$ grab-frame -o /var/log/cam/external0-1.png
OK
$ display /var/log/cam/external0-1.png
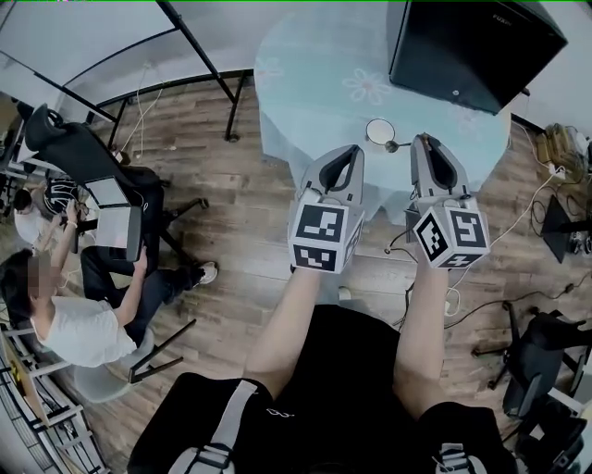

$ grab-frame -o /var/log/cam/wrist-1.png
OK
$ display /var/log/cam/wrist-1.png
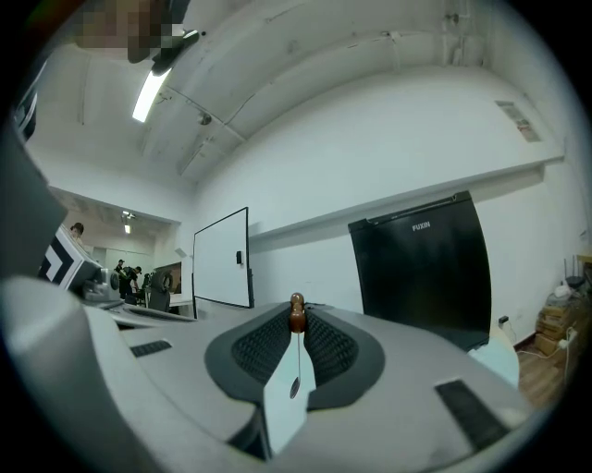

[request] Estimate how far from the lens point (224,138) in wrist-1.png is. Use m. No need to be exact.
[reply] 1.8
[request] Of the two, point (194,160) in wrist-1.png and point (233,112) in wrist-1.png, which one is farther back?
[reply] point (194,160) in wrist-1.png
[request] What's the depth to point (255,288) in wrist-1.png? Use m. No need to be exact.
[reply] 1.4
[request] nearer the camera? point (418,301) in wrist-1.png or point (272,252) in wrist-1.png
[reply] point (418,301) in wrist-1.png
